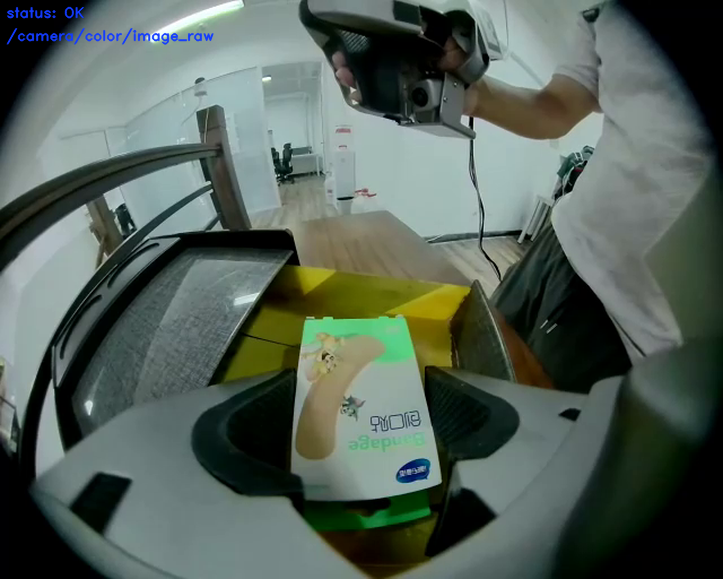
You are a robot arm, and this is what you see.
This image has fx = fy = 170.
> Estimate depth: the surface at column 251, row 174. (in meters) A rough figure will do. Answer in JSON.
{"result_m": 2.4}
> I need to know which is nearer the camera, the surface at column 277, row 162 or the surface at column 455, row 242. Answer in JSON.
{"result": "surface at column 455, row 242"}
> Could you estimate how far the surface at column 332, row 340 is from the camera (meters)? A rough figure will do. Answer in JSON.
{"result_m": 0.1}
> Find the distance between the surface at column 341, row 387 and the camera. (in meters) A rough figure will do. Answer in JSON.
{"result_m": 0.1}
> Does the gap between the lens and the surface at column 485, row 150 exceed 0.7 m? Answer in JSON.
{"result": true}
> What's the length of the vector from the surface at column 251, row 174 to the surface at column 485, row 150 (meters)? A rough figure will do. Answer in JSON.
{"result_m": 3.4}
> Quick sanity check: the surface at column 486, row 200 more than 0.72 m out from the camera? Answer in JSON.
{"result": true}
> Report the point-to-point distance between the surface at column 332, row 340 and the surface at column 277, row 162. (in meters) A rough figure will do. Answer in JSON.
{"result_m": 5.8}
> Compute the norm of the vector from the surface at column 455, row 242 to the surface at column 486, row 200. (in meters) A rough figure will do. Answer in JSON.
{"result_m": 0.6}
